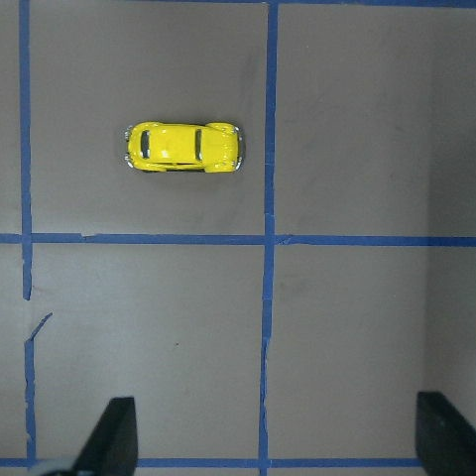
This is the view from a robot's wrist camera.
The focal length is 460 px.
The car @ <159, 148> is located 12.5 inches from the end effector's fingertips.
